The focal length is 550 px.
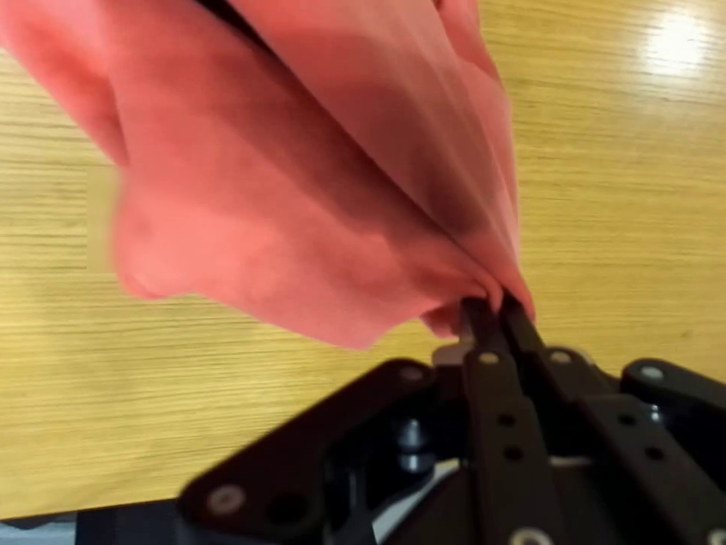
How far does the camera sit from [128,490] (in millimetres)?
728

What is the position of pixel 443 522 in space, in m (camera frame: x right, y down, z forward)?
(0.012, 0.037, 0.082)

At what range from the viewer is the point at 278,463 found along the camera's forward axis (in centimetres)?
9.3

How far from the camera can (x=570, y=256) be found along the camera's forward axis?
0.663 m

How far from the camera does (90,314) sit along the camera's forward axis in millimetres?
563

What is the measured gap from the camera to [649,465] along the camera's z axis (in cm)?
8.4

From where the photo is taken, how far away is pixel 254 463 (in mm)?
93

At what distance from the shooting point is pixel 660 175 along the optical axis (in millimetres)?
623

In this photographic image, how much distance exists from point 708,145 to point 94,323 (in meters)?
0.692

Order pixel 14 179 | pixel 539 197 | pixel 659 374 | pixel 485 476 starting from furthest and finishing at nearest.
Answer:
pixel 539 197, pixel 14 179, pixel 659 374, pixel 485 476

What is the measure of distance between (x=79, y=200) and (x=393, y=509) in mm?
467

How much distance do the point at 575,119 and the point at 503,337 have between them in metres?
0.484

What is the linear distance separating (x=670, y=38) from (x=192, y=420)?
2.186ft

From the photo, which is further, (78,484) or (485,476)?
(78,484)

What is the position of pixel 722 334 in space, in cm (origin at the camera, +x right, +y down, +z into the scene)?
(55.6, 9.7, 83.3)

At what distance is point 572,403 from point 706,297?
2.642ft

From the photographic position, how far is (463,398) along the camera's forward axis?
11.3 centimetres

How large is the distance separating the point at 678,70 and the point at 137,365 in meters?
0.645

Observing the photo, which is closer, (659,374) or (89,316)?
(659,374)

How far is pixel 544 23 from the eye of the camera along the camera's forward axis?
49.1 cm

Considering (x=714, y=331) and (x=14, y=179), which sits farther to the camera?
(x=714, y=331)

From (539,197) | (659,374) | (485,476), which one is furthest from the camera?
(539,197)

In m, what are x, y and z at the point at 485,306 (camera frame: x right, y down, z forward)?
(0.035, 0.010, 0.158)
